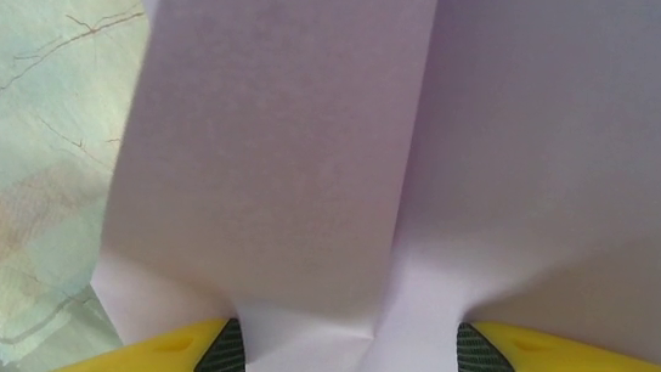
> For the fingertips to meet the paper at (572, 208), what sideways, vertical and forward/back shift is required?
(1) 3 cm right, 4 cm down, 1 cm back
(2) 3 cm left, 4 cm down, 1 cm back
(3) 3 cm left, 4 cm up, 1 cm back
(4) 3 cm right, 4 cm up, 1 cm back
4
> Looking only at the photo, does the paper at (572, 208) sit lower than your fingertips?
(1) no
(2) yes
1
